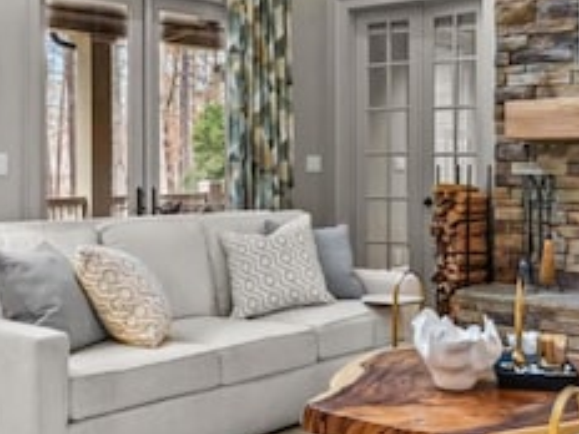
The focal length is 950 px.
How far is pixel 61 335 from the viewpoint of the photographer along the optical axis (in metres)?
3.15

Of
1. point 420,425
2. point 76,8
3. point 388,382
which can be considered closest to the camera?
point 420,425

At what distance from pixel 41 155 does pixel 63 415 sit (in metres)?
2.48

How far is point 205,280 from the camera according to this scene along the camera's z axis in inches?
175

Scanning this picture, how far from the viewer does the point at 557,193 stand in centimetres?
565

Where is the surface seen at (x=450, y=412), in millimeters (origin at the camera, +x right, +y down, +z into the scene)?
(462, 561, 2717)

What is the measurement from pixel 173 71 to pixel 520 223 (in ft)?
7.87

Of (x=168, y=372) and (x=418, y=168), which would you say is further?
(x=418, y=168)

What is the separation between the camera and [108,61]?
227 inches

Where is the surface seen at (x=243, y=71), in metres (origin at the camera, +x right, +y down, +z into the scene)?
(-0.30, -0.96, 6.25)

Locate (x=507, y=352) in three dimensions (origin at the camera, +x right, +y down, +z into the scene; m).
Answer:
(0.74, 0.46, 3.23)

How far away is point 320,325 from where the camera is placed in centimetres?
422

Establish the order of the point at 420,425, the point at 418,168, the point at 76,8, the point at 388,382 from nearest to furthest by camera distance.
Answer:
the point at 420,425 → the point at 388,382 → the point at 76,8 → the point at 418,168

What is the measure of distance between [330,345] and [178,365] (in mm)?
942

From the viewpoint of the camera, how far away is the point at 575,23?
5.53 meters

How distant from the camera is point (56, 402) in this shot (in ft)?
10.2

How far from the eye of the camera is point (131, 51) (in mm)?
5850

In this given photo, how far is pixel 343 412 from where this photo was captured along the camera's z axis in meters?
2.74

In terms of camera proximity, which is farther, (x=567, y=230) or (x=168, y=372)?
(x=567, y=230)

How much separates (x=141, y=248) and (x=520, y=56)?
2.80 meters

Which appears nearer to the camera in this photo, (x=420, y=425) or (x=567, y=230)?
(x=420, y=425)

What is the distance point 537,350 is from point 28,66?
130 inches

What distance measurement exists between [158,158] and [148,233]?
1747 mm
